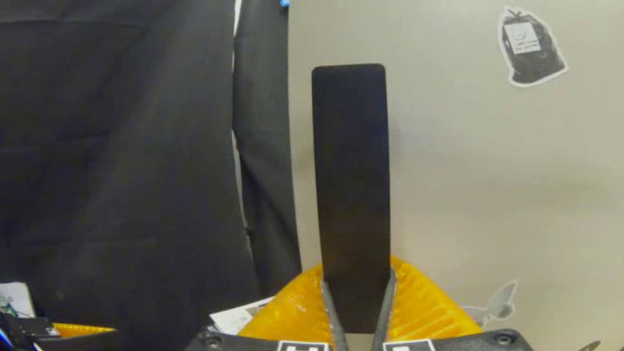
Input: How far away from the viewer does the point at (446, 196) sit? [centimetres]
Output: Roughly 15.1 centimeters.
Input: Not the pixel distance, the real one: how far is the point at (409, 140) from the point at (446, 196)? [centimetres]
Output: Roughly 4.2 centimeters.
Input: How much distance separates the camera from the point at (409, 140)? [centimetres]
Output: Roughly 15.4 centimeters.
